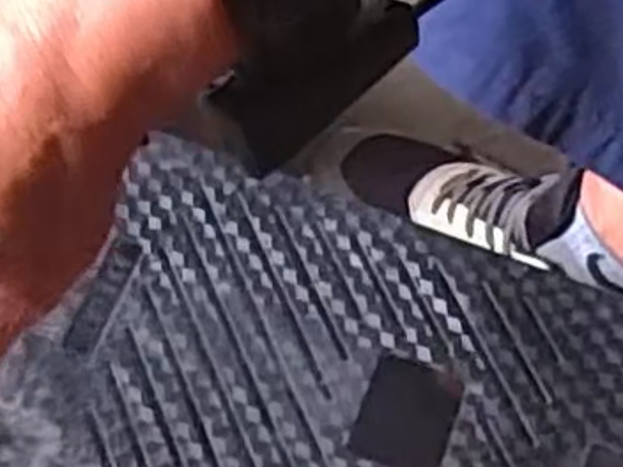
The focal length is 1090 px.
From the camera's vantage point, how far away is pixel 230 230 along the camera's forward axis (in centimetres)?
50.5

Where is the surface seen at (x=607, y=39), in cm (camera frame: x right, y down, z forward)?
(12.9, -8.5, 48.9)

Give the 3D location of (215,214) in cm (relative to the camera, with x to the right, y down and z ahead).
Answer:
(-4.5, -0.9, 50.7)

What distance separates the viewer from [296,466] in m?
0.462

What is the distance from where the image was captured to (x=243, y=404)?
472 mm

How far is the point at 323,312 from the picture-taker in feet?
1.612

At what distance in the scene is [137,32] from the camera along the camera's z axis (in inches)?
10.97

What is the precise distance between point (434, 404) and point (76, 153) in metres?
0.243

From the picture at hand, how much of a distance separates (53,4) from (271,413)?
0.783ft

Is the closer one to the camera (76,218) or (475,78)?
(76,218)

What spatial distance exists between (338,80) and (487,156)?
1.106 feet

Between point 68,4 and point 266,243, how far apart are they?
0.234m

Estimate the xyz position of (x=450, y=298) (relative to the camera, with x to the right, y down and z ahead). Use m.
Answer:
(0.061, 0.029, 0.497)

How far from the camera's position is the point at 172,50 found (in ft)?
0.928

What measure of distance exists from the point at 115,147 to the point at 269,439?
8.27 inches

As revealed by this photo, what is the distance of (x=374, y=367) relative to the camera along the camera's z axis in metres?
0.483

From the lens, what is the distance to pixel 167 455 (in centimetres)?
46.1

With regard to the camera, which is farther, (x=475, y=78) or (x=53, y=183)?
(x=475, y=78)

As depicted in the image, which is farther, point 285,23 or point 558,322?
point 558,322

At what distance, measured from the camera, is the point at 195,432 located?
466 millimetres

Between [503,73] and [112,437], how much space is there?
236mm
